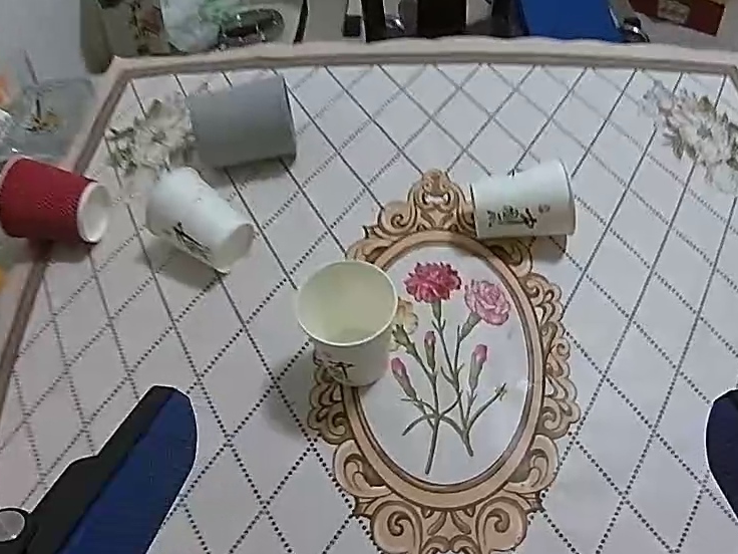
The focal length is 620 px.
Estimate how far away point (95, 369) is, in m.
0.484
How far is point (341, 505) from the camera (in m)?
0.426
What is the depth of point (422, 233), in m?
0.600
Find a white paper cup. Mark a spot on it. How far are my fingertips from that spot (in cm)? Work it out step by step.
Where the fingertips would meet: pixel (455, 385), depth ~ 12.9 cm
White paper cup: pixel (345, 302), depth ~ 45.8 cm
Ahead = object depth - fingertip depth = 45.8 - 12.9 = 32.9 cm
Right of the fingertips ~ -8.0 cm
Down from the fingertips ~ 2.9 cm
Total distance = sqrt(ahead**2 + right**2 + down**2) = sqrt(32.9**2 + (-8.0)**2 + 2.9**2) = 34.0 cm
